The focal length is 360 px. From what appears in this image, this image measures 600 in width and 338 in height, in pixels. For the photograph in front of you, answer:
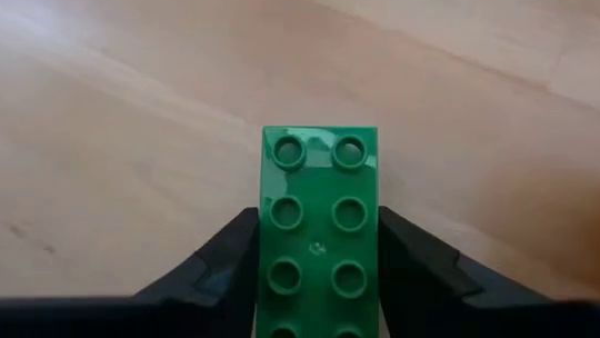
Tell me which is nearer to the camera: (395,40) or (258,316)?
(258,316)

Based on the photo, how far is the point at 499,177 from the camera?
0.371 feet

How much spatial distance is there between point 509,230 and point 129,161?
13.0 centimetres

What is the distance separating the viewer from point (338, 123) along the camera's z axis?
0.401 feet

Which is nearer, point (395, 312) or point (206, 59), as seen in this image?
point (395, 312)

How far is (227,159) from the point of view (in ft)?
0.415

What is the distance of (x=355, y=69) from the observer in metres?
0.124

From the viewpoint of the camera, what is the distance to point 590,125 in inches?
4.37

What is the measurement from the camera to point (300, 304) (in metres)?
0.092

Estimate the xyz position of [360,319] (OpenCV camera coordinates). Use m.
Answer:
(0.015, 0.038, 0.091)

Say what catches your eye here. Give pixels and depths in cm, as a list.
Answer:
- green block (319, 244): 9.4 cm

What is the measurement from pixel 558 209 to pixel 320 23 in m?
0.096

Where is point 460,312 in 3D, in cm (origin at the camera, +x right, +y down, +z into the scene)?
(2.7, 2.4, 6.2)

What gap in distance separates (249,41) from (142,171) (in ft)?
0.203

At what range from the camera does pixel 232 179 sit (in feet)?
0.411

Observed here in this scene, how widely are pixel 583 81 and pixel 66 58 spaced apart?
0.185 metres

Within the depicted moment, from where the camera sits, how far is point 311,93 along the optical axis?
4.91 inches
